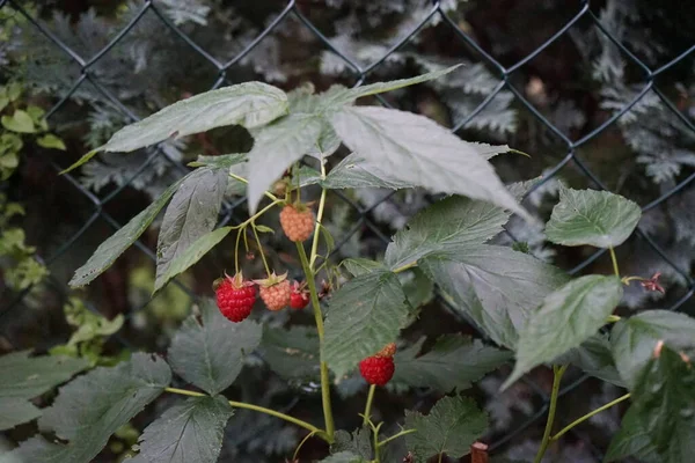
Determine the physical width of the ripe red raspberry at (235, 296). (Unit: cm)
I'd say 1.9 centimeters.

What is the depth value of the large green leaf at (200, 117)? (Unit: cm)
About 42.9 centimeters from the camera.

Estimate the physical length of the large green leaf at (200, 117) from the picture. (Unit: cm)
around 9.5 centimeters

